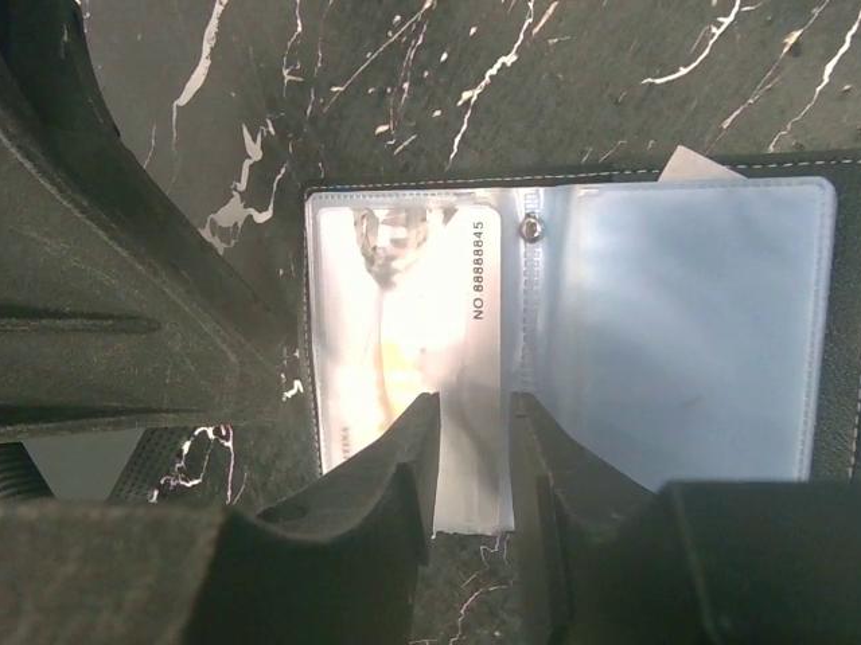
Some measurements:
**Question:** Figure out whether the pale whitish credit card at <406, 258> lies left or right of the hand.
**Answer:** left

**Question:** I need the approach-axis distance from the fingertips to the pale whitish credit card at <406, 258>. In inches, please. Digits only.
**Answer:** 1.4

